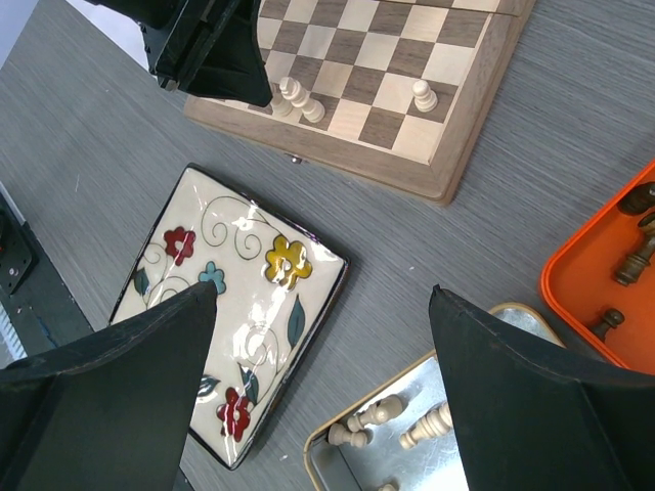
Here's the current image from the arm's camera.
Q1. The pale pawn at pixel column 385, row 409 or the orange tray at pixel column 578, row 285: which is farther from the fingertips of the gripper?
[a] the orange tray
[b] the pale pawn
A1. a

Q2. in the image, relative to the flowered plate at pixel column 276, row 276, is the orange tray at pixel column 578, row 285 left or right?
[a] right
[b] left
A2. a

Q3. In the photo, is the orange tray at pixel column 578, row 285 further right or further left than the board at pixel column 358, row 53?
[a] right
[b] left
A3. a

